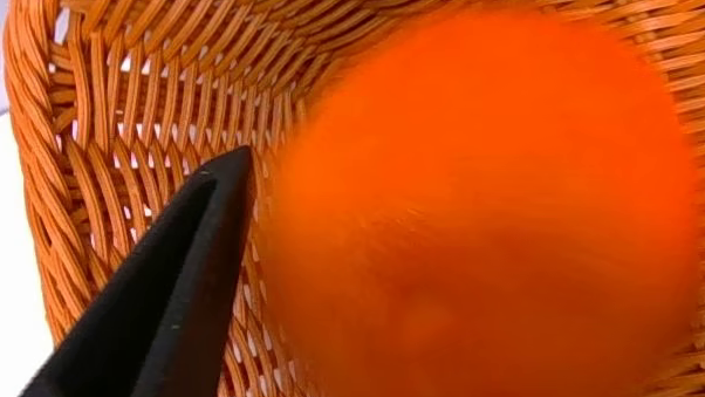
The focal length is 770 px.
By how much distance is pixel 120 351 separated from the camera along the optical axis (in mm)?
97

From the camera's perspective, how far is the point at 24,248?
0.32 meters

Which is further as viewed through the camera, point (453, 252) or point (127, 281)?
point (453, 252)

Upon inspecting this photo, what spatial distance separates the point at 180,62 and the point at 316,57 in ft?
0.13

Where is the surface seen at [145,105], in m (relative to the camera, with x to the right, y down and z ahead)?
(-0.053, -0.024, 0.203)

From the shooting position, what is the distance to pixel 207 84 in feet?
0.70

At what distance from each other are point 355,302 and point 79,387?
0.256 feet

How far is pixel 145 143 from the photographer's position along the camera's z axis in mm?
201

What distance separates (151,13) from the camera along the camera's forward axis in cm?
19.7

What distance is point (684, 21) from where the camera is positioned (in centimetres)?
18.9

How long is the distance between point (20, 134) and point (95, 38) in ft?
0.10

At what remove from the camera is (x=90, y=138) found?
19.2 cm

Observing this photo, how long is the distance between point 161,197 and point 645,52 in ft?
0.43

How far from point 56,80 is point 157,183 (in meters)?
0.03

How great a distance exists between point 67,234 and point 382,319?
0.08 metres

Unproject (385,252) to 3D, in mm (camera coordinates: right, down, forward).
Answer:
(7, 11, 157)

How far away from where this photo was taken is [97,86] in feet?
0.64

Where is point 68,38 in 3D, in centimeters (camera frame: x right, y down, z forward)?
(-6.8, -3.9, 19.1)

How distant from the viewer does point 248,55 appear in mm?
218
